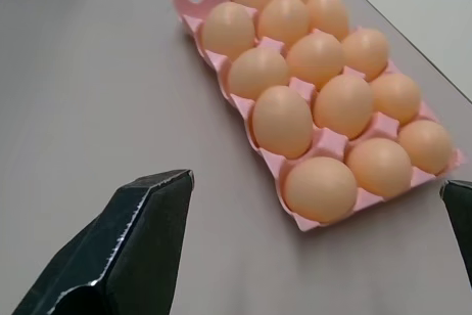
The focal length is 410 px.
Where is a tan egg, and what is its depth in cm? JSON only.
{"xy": [424, 138], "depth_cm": 26.5}
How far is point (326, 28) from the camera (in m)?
0.33
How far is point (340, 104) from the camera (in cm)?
26.7
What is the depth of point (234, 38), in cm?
29.3
